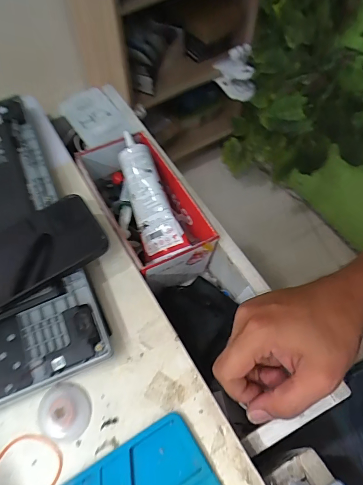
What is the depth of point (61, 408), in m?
0.297
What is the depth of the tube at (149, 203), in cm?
41.3
